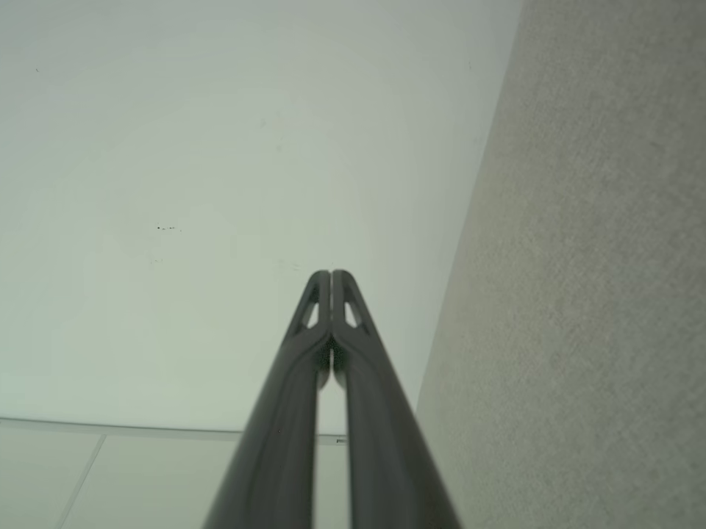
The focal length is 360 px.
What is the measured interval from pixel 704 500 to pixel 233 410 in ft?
3.114

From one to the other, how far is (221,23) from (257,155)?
0.188 m

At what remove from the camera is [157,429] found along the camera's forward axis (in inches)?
37.37

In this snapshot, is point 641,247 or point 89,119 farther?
point 89,119

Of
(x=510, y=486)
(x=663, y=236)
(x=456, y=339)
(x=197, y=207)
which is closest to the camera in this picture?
(x=663, y=236)

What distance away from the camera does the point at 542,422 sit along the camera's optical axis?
0.811ft

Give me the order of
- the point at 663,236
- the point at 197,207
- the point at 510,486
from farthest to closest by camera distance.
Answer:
the point at 197,207 → the point at 510,486 → the point at 663,236

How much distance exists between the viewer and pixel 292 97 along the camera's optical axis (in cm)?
53.8

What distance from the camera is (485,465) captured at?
335mm

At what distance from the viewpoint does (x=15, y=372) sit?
78.6 centimetres

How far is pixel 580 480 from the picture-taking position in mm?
208

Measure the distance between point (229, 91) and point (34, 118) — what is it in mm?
314

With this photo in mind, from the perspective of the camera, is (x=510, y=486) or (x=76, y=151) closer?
(x=510, y=486)

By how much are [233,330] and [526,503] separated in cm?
64.4

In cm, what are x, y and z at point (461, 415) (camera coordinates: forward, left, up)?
(40.6, -12.0, -16.7)

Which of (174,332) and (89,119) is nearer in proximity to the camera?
(89,119)

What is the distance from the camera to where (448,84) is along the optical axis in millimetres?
537

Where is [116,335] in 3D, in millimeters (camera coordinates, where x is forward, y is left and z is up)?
(765, 526, -158)

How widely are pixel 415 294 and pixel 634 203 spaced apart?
0.594 metres

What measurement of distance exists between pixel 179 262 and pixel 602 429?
2.222ft

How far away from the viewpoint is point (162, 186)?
595 mm

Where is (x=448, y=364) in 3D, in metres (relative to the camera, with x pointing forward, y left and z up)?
(0.466, -0.121, -0.127)

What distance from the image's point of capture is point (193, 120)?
1.782 feet
